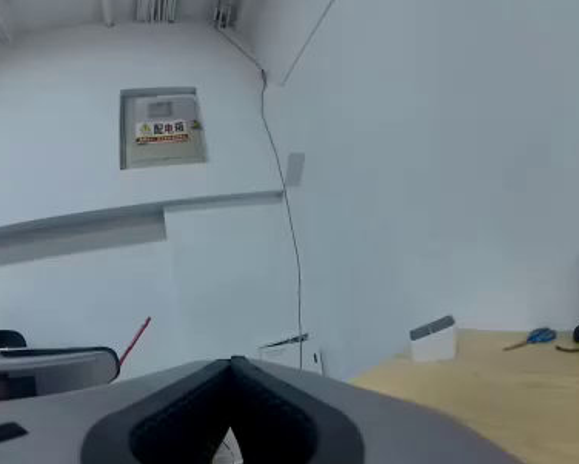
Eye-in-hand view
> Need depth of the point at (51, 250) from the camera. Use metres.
about 0.755 m
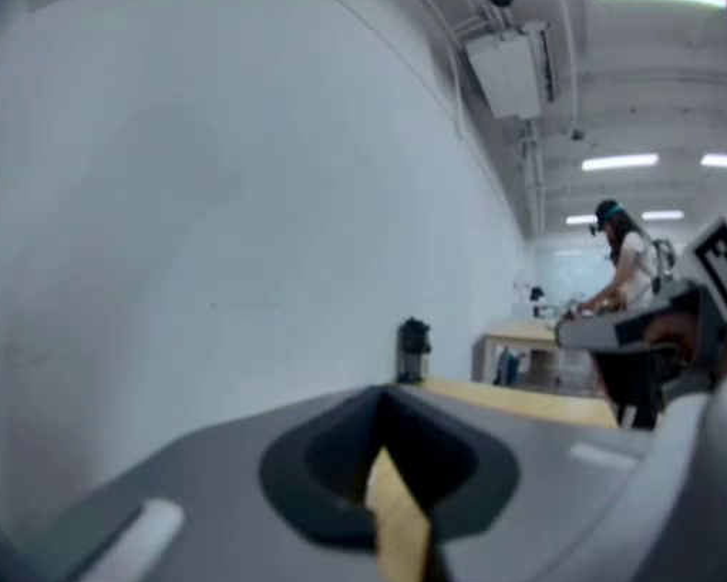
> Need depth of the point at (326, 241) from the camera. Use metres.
about 0.468 m
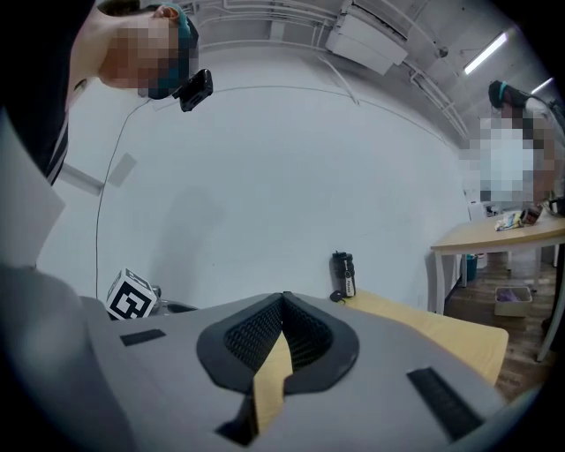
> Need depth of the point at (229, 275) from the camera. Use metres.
about 0.500 m
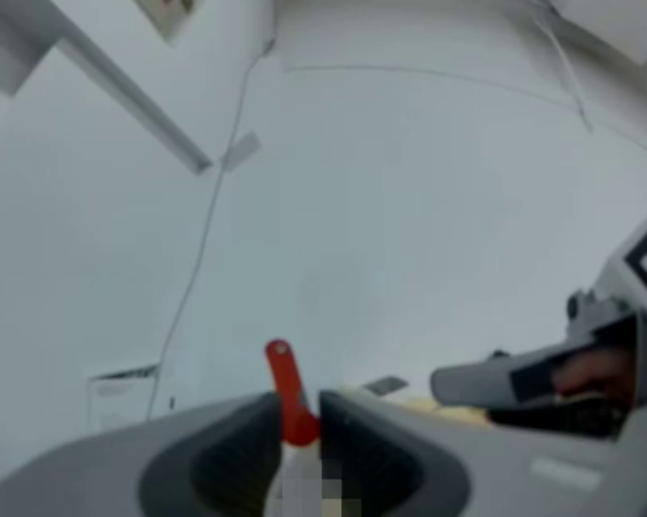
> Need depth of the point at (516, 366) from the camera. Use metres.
about 0.105 m
